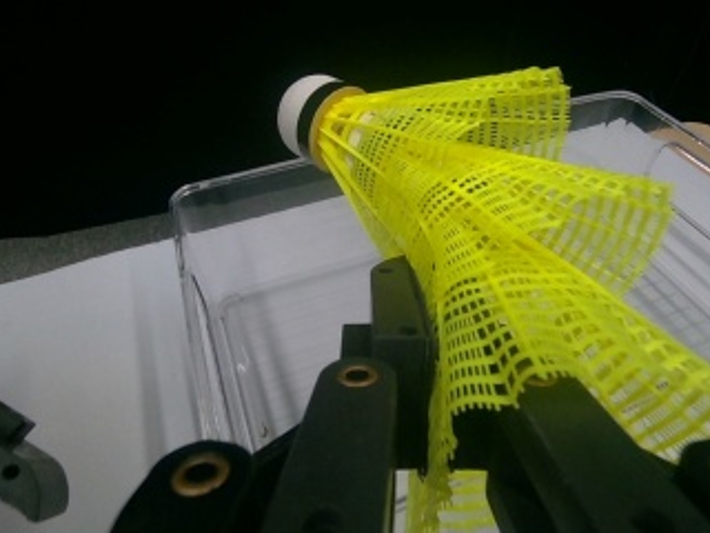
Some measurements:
How far off is the surface at (276,276) from whoever took this picture? Use centimeters. The distance between the lens and the surface at (276,276) is 28.0 cm.
Tell me the distance from the viewpoint to the surface at (258,49). Use centimeters. As far as I can tell, the surface at (258,49) is 84.6 cm from the camera.
Which is nearer to us in this shot, the surface at (147,252) or the surface at (509,483)? For the surface at (147,252) versus the surface at (509,483), closer to the camera is the surface at (509,483).
Between the surface at (378,338) and the surface at (247,349), which is at greater depth? Of the surface at (378,338) and the surface at (247,349), the more distant from the viewpoint is the surface at (247,349).
Report the depth value at the surface at (285,194). Use centimeters. In camera coordinates, the surface at (285,194) has a depth of 23.4 cm.
What is the Euclidean distance between the surface at (285,194) and the surface at (276,276)? Use centimeters. The distance separating the surface at (285,194) and the surface at (276,276) is roughly 6.2 cm.
Estimate the true distance between the surface at (378,338) and the surface at (247,349). Use centimeters. The direct distance between the surface at (378,338) and the surface at (247,349) works out to 18.3 cm.
